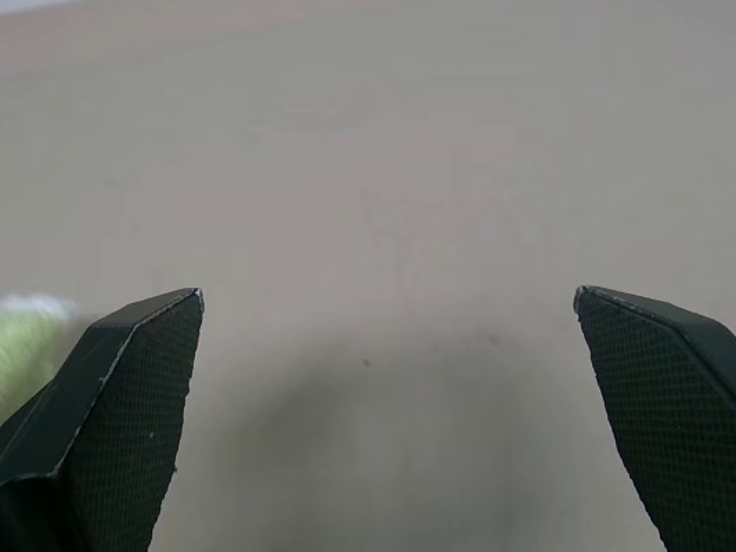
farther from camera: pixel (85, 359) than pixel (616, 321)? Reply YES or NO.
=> NO
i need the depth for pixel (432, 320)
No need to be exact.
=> 0.18 m
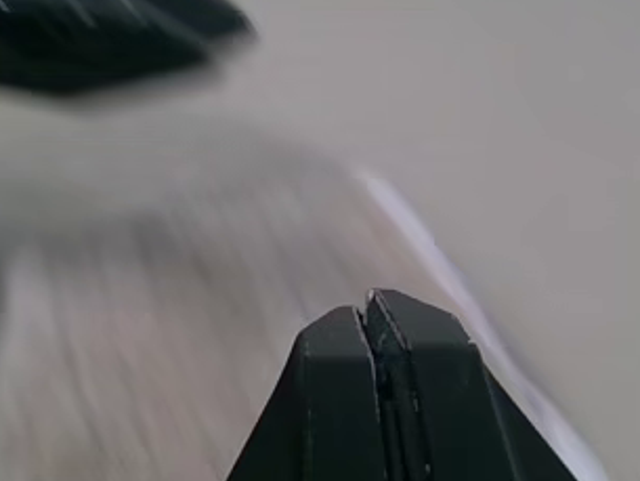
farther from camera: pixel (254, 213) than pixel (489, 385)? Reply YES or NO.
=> YES
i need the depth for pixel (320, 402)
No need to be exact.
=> 0.07 m
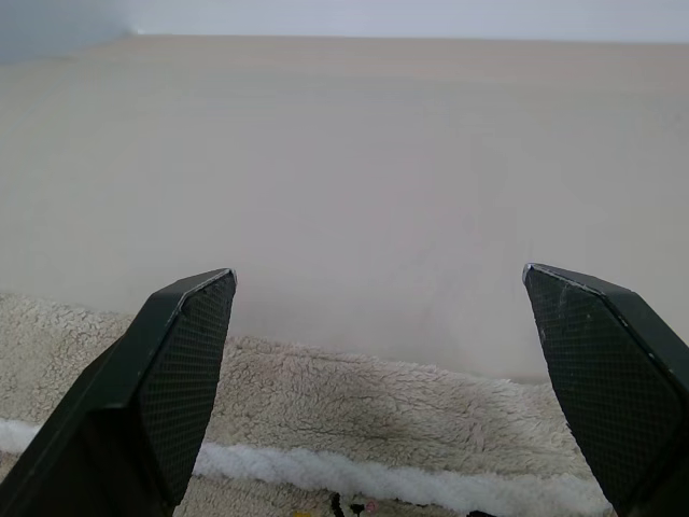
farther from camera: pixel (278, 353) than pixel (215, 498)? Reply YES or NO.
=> YES
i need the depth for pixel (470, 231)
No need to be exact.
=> 0.22 m
